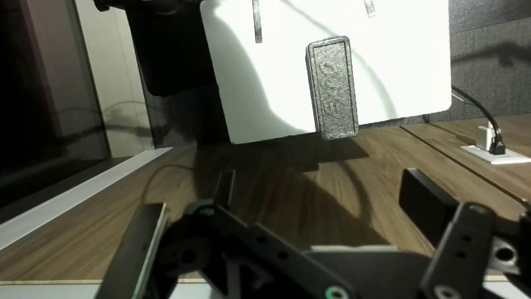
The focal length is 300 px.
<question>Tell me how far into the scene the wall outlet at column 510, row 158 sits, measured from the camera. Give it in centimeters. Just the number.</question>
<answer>66.9</answer>
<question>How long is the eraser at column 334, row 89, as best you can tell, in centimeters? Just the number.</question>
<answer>13.2</answer>
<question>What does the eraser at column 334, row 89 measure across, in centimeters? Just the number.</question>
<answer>5.8</answer>
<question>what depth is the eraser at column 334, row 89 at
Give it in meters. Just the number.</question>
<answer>0.407</answer>
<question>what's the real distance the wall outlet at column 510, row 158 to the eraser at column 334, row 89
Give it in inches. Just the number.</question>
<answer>20.7</answer>
